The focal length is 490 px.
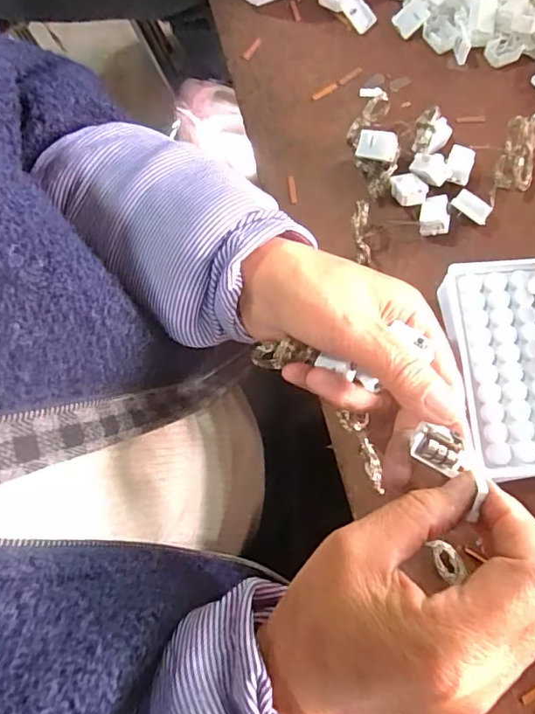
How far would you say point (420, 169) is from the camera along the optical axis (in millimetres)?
326

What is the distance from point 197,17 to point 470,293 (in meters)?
0.70

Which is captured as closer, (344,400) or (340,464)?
(344,400)

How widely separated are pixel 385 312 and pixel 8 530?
0.19m

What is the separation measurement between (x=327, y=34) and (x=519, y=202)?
0.696 feet

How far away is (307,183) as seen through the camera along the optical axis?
35.7 cm

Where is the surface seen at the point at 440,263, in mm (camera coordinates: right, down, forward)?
(127, -69, 334)

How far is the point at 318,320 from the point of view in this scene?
0.23 metres

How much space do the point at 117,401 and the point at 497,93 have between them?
1.177ft

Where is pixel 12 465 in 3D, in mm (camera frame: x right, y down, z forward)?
(-104, 43, 225)

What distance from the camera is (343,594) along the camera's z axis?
197 millimetres

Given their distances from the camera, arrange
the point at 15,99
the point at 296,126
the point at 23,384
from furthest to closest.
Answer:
1. the point at 296,126
2. the point at 15,99
3. the point at 23,384

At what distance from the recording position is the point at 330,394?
0.25 meters

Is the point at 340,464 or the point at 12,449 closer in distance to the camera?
the point at 12,449

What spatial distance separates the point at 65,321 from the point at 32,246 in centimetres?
3.5

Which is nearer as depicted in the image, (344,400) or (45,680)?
(45,680)

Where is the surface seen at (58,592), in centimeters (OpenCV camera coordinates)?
(-8.4, 9.5, 22.5)

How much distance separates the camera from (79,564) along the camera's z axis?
9.45 inches

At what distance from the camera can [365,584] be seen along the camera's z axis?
7.70 inches

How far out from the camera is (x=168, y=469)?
0.33 m

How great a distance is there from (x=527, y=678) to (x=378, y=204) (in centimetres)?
31.2

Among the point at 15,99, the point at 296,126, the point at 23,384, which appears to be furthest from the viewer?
the point at 296,126

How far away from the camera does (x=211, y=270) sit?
0.25 meters
